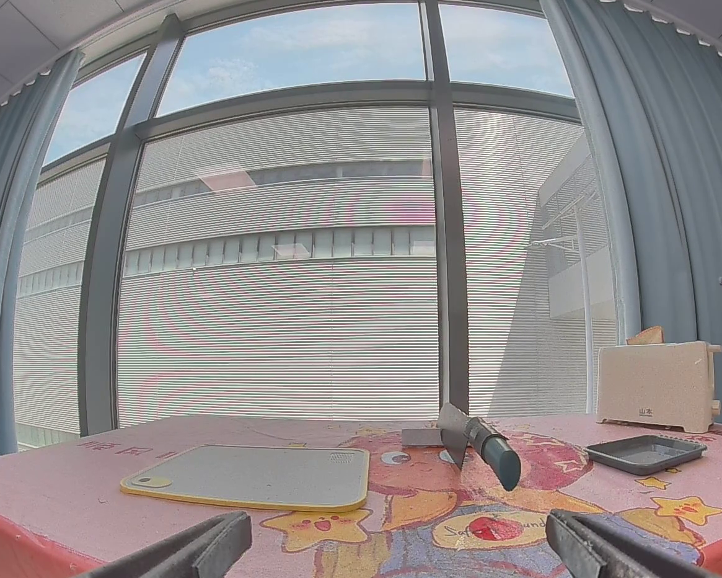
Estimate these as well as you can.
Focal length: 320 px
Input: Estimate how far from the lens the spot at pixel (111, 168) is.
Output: Approx. 60.1cm
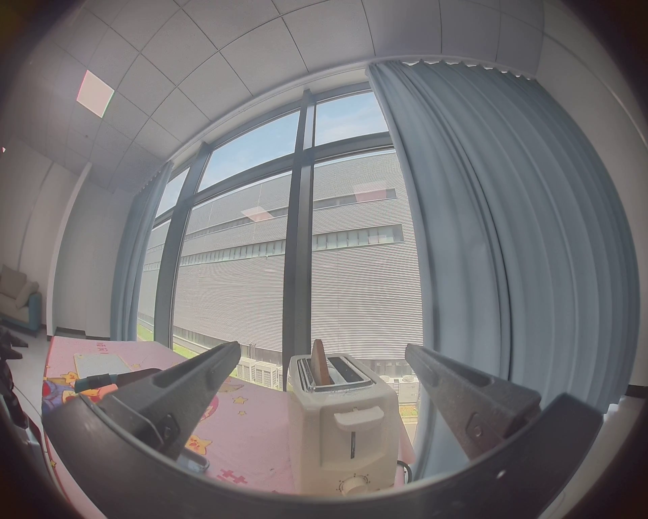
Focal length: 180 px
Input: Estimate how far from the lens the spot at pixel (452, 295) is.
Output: Approx. 44.6cm
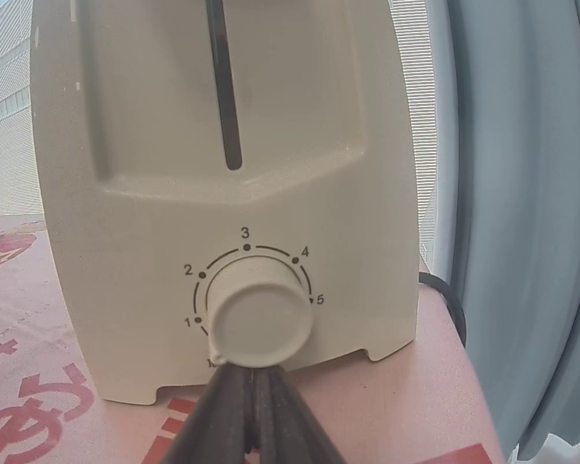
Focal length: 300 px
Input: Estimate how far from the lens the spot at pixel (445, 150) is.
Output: Approx. 42.7cm
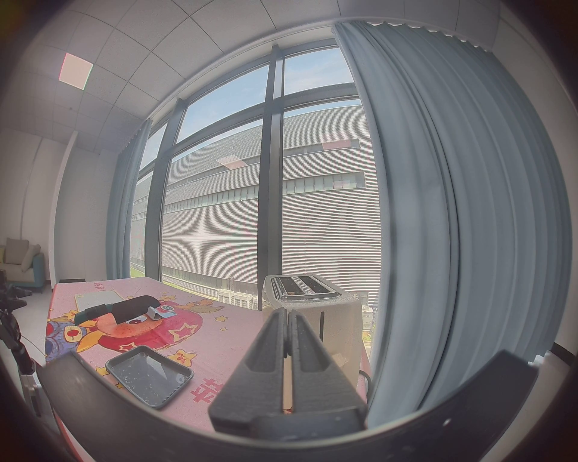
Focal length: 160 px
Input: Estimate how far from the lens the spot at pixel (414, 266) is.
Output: Approx. 41.7cm
